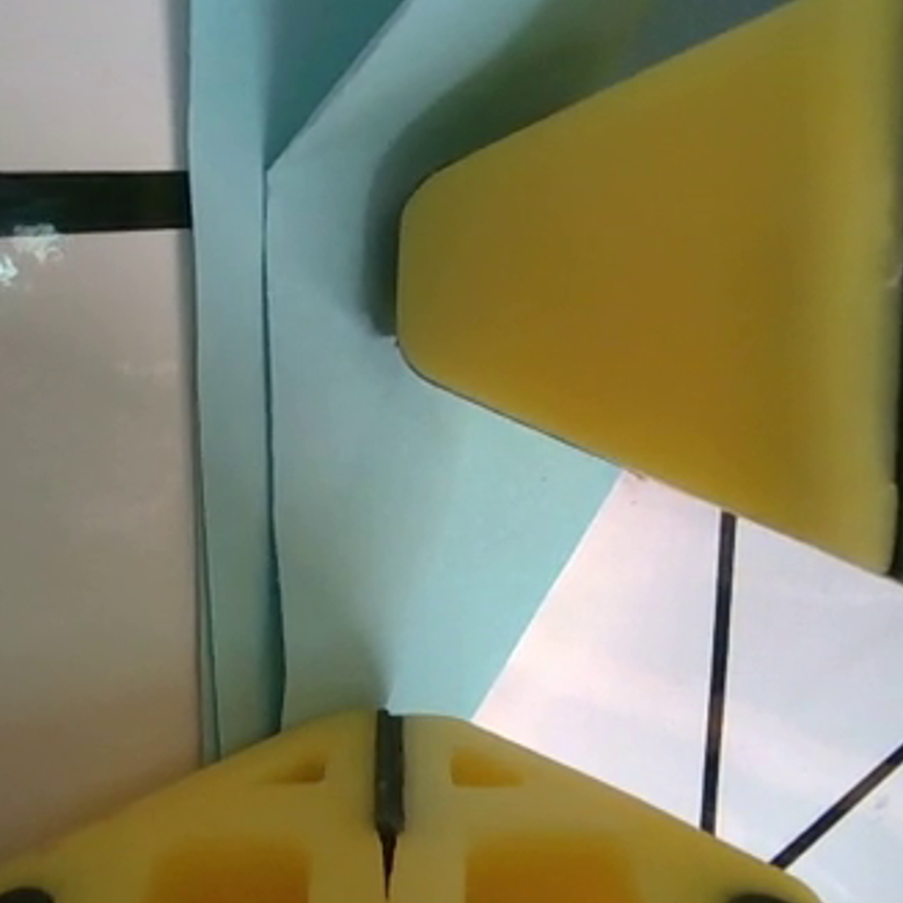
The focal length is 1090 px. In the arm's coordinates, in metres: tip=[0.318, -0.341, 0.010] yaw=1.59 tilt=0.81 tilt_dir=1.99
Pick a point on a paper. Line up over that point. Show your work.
Paper: pixel (422, 527)
Going straight down, the gripper lands at: (357, 755)
Offset right in the image ≈ 0.007 m
Offset up in the image ≈ 0.020 m
Image right, in the arm's axes = (cos(yaw), sin(yaw)) = (cos(1.59), sin(1.59)) = (-0.019, 1.000)
Image up, in the arm's axes = (-sin(yaw), cos(yaw)) = (-1.000, -0.019)
Move = offset right · image right + offset up · image up = 0.007 · (-0.019, 1.000) + 0.020 · (-1.000, -0.019) = (-0.020, 0.007) m
Goal = tip + move = (0.318, -0.341) + (-0.020, 0.007) = (0.298, -0.334) m
Distance to move = √((-0.020)² + 0.007²) = 0.021 m
Already lined up (within 0.02 m)? 0.021 ≥ 0.02, so no
